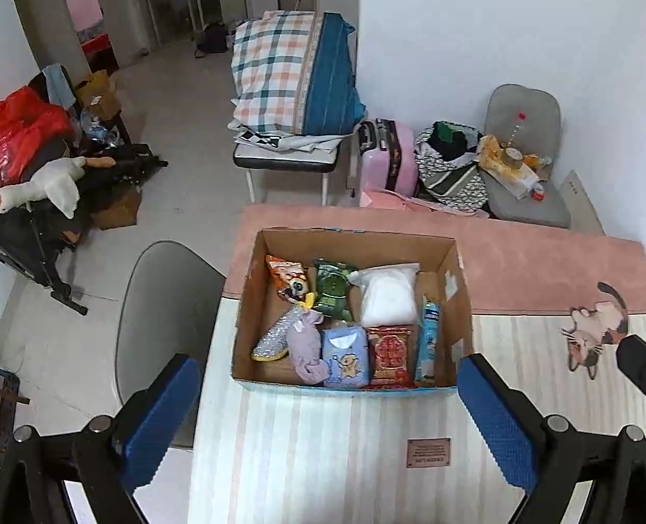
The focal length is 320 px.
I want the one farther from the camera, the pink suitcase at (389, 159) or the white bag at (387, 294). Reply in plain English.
For the pink suitcase at (389, 159) versus the white bag at (387, 294), the deeper object is the pink suitcase.
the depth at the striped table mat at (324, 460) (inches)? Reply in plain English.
The striped table mat at (324, 460) appears at a camera distance of 17.0 inches.
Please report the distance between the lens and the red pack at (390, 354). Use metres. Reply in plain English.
The red pack at (390, 354) sits 0.479 metres from the camera.
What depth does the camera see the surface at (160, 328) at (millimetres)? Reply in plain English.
Measured from the camera, the surface at (160, 328) is 489 millimetres away.
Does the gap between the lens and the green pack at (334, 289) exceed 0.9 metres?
No.
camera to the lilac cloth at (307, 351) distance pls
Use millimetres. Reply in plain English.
The lilac cloth at (307, 351) sits 463 millimetres from the camera.
